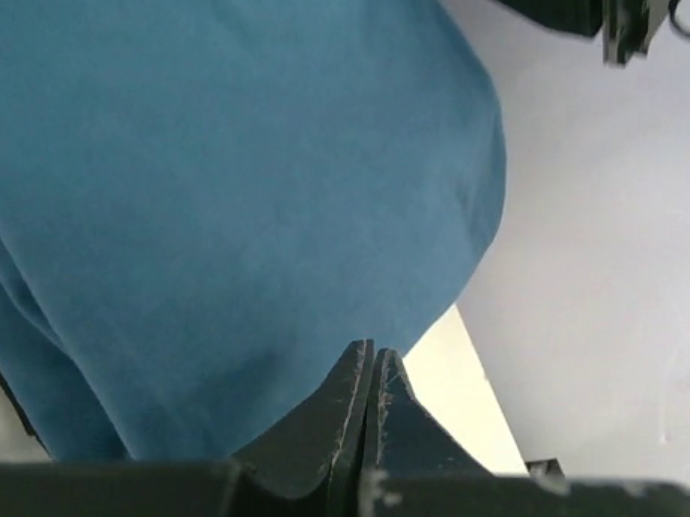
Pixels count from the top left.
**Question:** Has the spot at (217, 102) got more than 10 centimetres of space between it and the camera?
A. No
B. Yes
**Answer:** B

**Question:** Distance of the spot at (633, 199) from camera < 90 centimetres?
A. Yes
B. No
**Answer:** A

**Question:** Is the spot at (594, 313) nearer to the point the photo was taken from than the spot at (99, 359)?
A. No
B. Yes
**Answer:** A

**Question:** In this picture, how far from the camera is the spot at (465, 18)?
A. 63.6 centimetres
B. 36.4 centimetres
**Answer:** B

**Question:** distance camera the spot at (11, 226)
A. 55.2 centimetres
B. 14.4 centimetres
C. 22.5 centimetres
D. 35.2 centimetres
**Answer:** B

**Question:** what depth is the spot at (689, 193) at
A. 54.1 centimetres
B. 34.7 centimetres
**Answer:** B

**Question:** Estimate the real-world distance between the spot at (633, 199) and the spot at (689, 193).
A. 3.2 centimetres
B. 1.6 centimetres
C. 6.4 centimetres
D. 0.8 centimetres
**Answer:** A

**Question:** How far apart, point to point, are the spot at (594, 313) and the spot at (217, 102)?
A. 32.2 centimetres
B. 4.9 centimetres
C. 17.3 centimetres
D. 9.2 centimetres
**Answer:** A

